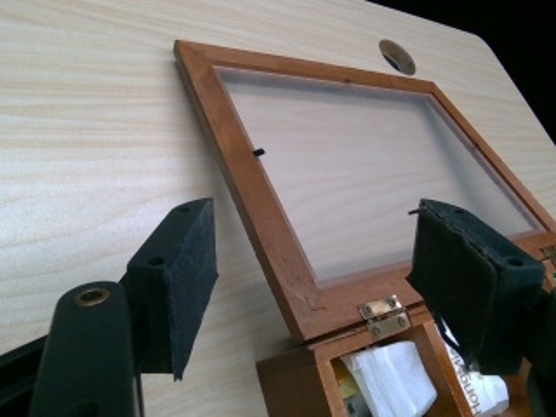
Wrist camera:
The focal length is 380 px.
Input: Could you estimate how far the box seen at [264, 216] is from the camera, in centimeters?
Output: 17.4 centimeters.
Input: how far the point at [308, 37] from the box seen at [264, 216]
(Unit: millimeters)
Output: 223 millimeters.
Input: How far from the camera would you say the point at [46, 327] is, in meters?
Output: 0.148 meters.
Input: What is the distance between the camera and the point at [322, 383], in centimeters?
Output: 13.5 centimeters.
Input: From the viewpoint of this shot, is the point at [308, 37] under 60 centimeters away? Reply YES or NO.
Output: YES.
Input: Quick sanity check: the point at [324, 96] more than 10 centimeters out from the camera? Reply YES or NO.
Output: YES.
